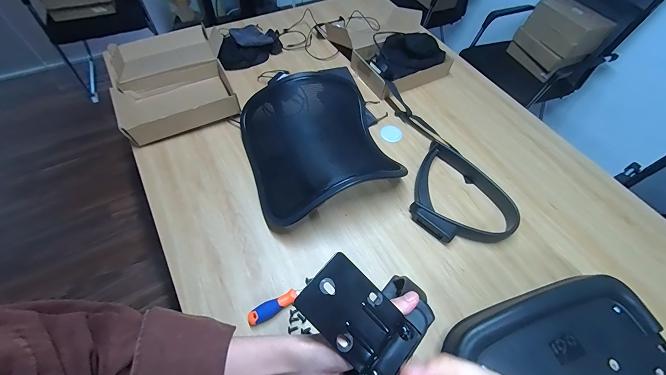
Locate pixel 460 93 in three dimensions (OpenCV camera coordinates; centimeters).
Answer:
(46.4, -34.0, 105.0)

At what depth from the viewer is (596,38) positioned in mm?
1462

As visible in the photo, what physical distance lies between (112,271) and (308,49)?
139.5 cm

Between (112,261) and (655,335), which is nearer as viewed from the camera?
(655,335)

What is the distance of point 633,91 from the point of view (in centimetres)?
163.7

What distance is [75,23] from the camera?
172.3 centimetres

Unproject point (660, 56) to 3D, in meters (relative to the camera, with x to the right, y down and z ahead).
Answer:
(1.687, -0.677, 1.490)

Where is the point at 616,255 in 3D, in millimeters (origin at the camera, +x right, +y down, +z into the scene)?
(737, 177, 753)

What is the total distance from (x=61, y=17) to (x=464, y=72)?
2.29m

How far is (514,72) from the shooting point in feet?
5.82

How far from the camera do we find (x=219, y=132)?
88.4 centimetres

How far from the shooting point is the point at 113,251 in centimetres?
148.7

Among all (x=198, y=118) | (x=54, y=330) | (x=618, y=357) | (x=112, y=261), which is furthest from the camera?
(x=112, y=261)

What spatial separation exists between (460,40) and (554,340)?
2278mm

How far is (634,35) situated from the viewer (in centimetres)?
151.4

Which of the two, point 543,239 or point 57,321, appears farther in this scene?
point 543,239

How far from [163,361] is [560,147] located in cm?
113.6

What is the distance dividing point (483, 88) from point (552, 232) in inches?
21.61

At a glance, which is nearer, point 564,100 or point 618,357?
point 618,357

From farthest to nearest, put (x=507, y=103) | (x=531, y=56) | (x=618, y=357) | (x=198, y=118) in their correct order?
(x=531, y=56) → (x=507, y=103) → (x=198, y=118) → (x=618, y=357)

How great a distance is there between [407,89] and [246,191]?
2.227 feet

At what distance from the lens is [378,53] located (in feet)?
3.52

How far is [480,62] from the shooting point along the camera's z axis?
186.1 cm
